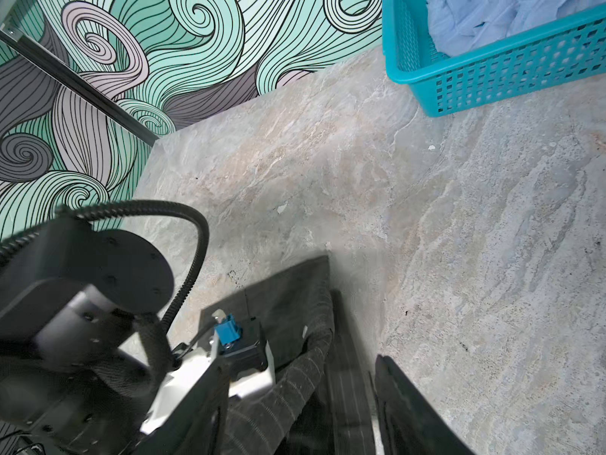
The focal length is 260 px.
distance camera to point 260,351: 19.1 cm.
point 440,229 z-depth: 31.2 cm.
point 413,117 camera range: 39.0 cm.
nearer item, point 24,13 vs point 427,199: Point 427,199.
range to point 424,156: 35.7 cm.
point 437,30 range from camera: 39.5 cm.
